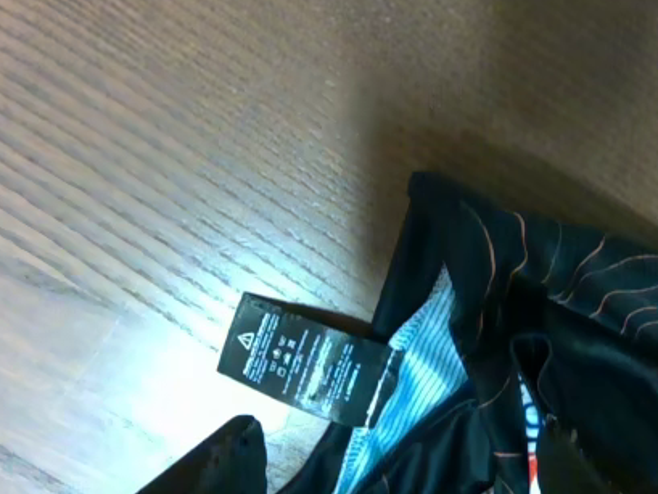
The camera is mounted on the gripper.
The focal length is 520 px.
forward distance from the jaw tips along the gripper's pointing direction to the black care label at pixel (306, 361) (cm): 7.3
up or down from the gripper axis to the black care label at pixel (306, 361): down
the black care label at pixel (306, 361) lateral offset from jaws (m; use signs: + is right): -0.032
